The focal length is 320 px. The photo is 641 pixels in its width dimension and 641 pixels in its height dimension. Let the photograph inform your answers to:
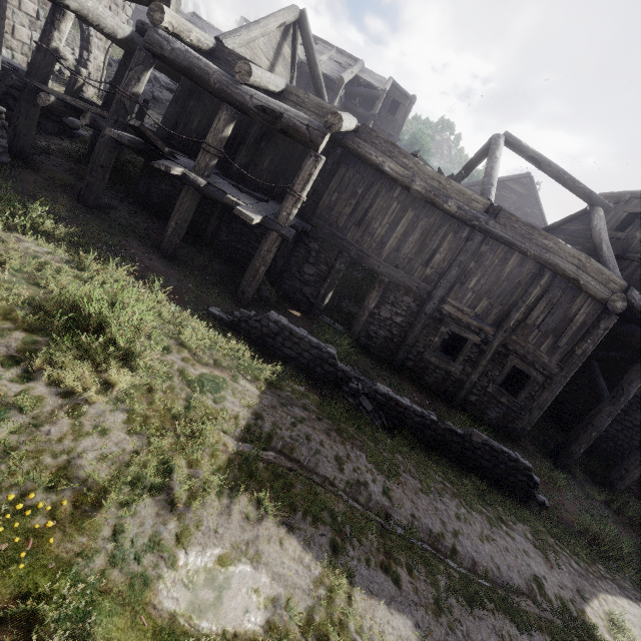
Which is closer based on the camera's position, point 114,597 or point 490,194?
point 114,597

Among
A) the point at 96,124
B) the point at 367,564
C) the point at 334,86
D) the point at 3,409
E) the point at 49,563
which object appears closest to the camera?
the point at 49,563

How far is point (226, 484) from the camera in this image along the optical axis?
159 inches

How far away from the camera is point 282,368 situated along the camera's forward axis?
7102 millimetres

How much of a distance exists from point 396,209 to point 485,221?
8.43ft

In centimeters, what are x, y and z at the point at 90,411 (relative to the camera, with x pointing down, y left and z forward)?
(110, 279, 389)

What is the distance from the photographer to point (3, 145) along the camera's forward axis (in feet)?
24.1

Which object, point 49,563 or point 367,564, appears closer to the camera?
point 49,563

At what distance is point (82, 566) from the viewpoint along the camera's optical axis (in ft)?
9.14

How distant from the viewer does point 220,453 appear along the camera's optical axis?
173 inches

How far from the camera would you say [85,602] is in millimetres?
2633

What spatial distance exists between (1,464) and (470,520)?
23.1ft

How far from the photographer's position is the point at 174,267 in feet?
26.8

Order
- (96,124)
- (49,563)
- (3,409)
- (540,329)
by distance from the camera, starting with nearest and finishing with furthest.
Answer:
1. (49,563)
2. (3,409)
3. (96,124)
4. (540,329)

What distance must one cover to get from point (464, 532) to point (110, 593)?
549cm

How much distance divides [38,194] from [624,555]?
55.3 ft

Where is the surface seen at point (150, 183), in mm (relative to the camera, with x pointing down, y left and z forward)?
(-4306, 5347, 10094)

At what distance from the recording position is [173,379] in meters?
5.02

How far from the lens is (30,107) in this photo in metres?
7.98

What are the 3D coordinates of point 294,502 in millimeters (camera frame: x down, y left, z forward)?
(2490, 350, 4391)

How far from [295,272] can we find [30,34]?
41.6ft

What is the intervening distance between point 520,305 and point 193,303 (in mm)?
9337

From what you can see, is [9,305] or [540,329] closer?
[9,305]
